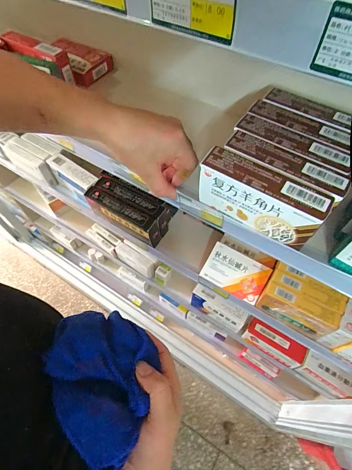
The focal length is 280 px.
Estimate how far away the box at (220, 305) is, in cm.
69.1
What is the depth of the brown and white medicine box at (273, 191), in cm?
31.4
